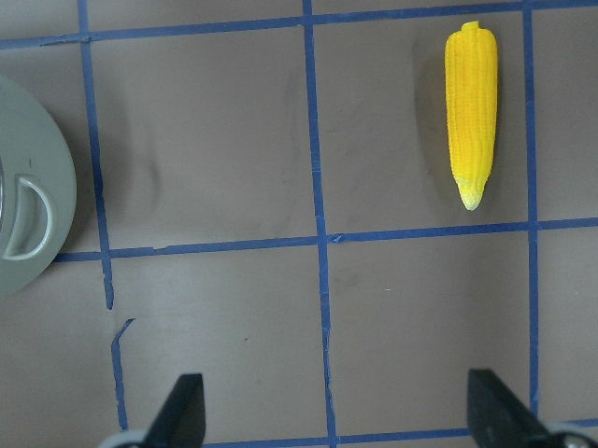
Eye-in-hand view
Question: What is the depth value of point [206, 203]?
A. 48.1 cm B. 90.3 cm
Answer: A

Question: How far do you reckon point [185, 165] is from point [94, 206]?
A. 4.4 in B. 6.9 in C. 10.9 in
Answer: A

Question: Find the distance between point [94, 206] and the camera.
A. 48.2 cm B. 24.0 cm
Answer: A

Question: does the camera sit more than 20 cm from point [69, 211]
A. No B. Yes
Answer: B

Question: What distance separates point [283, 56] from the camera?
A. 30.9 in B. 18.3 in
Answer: B

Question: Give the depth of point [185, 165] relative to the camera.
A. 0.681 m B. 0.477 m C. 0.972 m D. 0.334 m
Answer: B

